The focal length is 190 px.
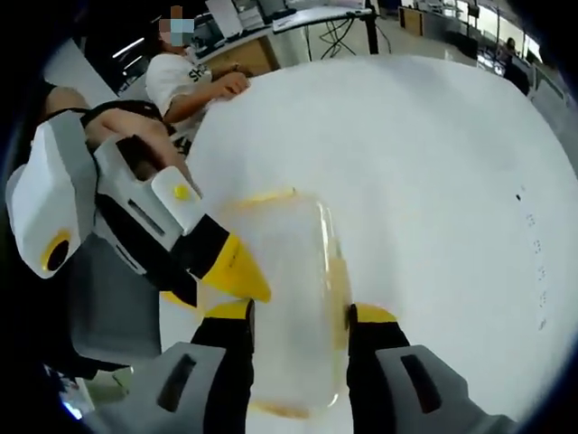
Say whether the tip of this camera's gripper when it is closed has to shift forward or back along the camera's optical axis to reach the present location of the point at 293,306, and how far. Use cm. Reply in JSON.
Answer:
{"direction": "forward", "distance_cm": 5.7}

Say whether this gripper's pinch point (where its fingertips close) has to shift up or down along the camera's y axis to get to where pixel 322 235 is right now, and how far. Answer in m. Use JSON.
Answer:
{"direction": "up", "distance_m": 0.038}

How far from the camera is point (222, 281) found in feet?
0.305

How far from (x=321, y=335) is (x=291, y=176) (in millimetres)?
195

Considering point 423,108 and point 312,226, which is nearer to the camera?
point 312,226

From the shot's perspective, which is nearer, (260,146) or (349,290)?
(349,290)

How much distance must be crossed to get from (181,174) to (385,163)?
0.227 m

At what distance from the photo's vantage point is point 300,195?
9.24 inches

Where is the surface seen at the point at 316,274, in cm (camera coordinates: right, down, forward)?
(2.1, 5.6, 19.2)

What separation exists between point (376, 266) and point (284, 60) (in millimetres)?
2112

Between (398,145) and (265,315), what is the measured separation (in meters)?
0.274

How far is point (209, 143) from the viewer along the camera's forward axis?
35.0cm

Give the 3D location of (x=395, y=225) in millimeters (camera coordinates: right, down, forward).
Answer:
(107, 6, 187)

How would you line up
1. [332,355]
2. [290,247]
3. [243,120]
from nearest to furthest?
[332,355], [290,247], [243,120]

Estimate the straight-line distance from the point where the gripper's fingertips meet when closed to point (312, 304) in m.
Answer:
0.061

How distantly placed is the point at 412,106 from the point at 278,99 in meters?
0.267

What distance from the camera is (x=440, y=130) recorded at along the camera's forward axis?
0.706ft

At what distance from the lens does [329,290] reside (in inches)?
7.16

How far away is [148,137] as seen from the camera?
0.077 m

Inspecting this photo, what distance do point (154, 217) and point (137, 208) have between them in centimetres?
1.3

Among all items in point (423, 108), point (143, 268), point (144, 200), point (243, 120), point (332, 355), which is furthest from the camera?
point (243, 120)

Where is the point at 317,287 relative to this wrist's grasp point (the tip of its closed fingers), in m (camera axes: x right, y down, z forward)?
(0.011, 0.013, 0.059)

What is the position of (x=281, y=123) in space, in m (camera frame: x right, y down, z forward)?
(-0.025, -0.168, 0.305)

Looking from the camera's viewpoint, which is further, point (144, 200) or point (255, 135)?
point (255, 135)

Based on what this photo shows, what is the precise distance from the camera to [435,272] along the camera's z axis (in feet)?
0.507

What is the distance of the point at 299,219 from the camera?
222mm

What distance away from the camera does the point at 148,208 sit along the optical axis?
0.219 ft
